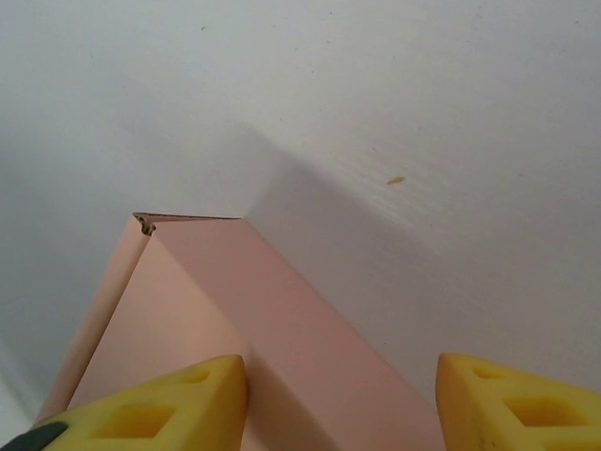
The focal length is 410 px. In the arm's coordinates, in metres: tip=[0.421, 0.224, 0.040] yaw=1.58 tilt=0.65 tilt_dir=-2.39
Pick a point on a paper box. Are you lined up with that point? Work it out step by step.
Paper box: at (261, 368)
Spot straight below the gripper: (340, 375)
Offset right in the picture ~ -0.012 m
Offset up in the picture ~ 0.004 m
Picture right, in the arm's axes = (cos(yaw), sin(yaw)) = (cos(1.58), sin(1.58)) = (-0.009, 1.000)
Picture up, in the arm's axes = (-sin(yaw), cos(yaw)) = (-1.000, -0.009)
Move = offset right * picture right + offset up * picture up = -0.012 * (-0.009, 1.000) + 0.004 * (-1.000, -0.009) = (-0.004, -0.012) m
Target = tip + move = (0.421, 0.224) + (-0.004, -0.012) = (0.417, 0.212) m
Distance to move = sqrt((-0.004)**2 + (-0.012)**2) = 0.013 m
Lined up (within 0.02 m)? 0.013 < 0.02, so yes
